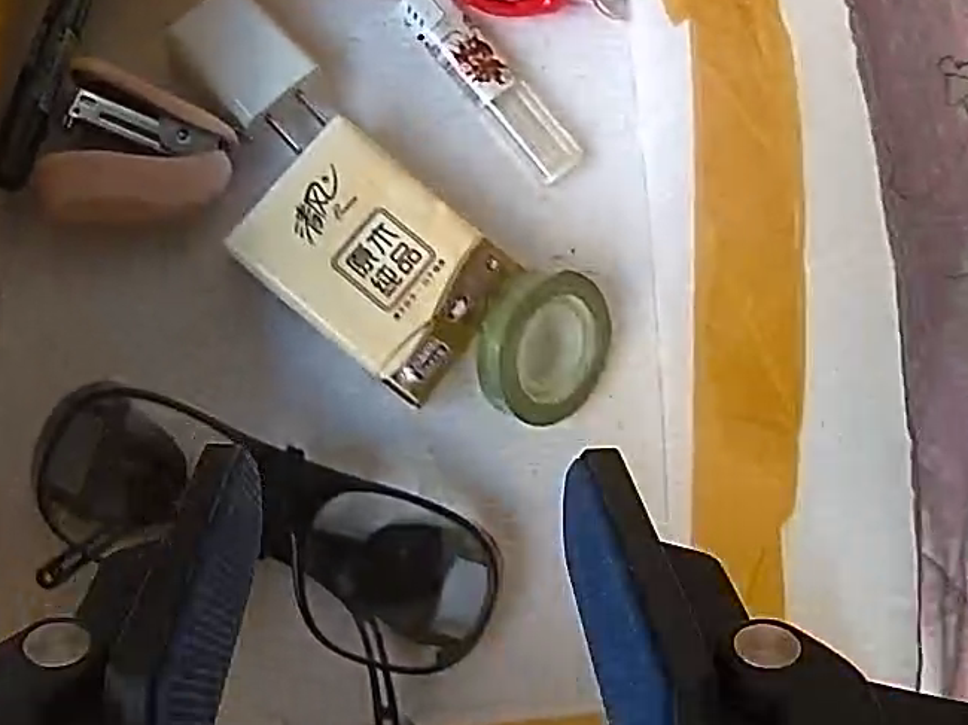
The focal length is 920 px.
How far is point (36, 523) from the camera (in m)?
0.24
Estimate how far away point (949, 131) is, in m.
0.35
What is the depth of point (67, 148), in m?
0.26
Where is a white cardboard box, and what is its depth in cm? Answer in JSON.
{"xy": [819, 118], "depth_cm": 21.1}
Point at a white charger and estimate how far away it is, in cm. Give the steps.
Position in the image: (244, 57)
Opposite edges: (218, 104), (286, 36)
Size in pixels = √((286 - 218)² + (104 - 36)²) = 96 px
True size ≈ 3.1 cm
Distance from the camera = focal length · true size / size in pixels = 920 · 3.1 / 96 = 29.7 cm
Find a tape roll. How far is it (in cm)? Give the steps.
Position in the image: (544, 344)
Opposite edges: (509, 414), (580, 272)
Size in pixels = √((580 - 509)² + (414 - 272)²) = 159 px
True size ≈ 4.9 cm
Distance from the camera = focal length · true size / size in pixels = 920 · 4.9 / 159 = 28.4 cm
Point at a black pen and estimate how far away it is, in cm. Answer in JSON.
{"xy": [75, 6], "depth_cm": 27.3}
